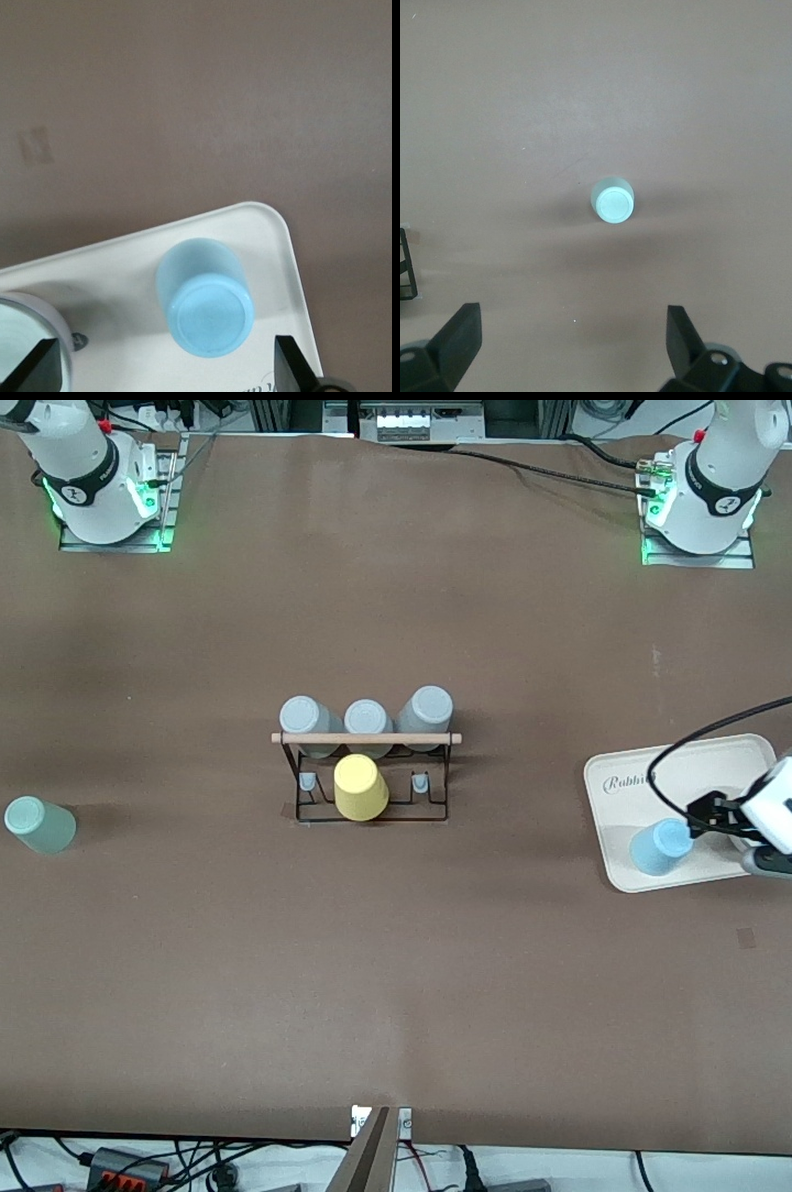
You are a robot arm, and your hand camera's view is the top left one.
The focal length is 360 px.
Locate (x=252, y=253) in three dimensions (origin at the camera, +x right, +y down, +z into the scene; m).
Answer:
(0.049, 0.050, 0.314)

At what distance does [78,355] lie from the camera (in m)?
0.30

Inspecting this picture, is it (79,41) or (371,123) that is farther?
(371,123)

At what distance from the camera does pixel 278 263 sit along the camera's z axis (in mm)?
316

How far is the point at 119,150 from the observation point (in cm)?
30.2

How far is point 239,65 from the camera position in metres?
0.31

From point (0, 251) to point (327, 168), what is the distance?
0.945ft

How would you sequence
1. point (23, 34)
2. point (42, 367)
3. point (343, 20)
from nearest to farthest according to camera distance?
point (42, 367) < point (23, 34) < point (343, 20)

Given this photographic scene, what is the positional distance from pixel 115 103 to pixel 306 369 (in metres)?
0.25

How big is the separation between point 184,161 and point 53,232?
4.92 inches

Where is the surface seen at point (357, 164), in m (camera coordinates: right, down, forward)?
(0.143, -0.028, 0.323)

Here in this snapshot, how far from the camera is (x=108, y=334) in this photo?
30.5cm

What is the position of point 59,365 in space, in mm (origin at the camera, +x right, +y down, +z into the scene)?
(-57, 70, 145)

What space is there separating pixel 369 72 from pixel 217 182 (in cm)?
16.7

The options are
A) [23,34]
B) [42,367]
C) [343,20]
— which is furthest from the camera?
[343,20]

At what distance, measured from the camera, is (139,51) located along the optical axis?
301mm

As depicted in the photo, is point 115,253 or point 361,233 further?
point 361,233

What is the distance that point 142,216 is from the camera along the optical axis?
1.003 ft

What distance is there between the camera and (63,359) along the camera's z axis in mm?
244

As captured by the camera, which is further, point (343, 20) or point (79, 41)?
point (343, 20)

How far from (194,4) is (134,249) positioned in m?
0.21

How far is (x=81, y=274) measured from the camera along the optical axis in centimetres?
30.1

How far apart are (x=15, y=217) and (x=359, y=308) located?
31.3cm
